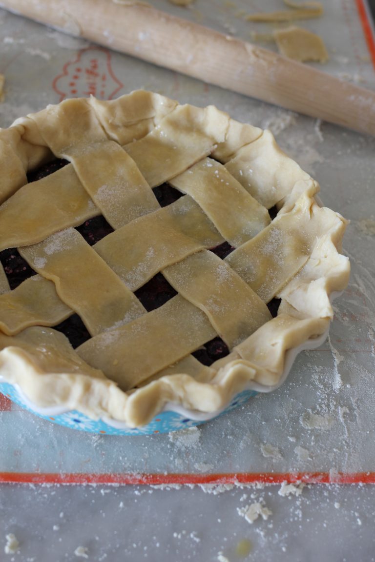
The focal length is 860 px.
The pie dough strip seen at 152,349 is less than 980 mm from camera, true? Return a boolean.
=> true
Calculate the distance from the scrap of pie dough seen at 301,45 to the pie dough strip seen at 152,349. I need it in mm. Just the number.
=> 423
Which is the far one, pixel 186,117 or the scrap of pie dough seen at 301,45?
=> scrap of pie dough seen at 301,45
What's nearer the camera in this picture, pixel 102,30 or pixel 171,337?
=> pixel 171,337
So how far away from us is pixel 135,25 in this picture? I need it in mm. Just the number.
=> 785
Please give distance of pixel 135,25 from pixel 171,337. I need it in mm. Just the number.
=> 348
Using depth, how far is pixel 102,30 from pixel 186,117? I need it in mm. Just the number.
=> 190
